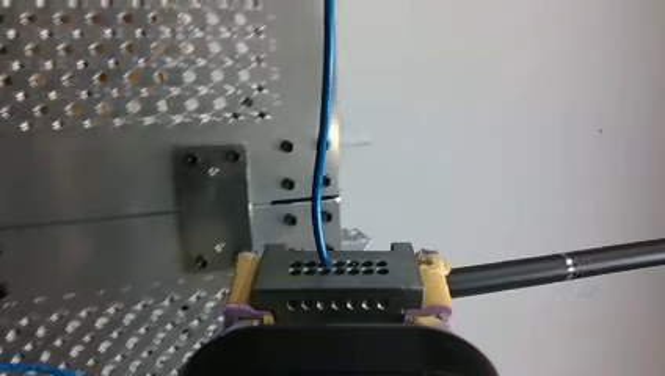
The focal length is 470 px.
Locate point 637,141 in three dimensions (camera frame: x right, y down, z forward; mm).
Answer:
(323, -63, 505)

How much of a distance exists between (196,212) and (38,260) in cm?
11.6

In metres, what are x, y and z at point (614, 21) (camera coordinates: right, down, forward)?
(0.277, -0.179, 0.469)

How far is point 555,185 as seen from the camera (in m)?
0.49

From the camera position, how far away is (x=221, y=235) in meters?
0.37

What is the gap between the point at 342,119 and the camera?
0.41 meters

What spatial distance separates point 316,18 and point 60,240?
0.25 meters

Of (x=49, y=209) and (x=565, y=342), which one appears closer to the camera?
(x=49, y=209)

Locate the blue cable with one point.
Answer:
[323,118]

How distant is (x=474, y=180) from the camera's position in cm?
46.4

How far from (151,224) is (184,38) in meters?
0.14

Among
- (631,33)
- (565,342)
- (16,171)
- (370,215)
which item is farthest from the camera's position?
(565,342)

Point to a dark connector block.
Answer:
[337, 281]

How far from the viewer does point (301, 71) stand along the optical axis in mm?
368

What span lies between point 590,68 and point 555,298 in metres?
0.24

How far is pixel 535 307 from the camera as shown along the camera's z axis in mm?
501

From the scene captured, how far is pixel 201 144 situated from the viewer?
358 mm

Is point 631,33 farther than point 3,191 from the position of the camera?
Yes

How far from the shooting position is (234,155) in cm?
36.1
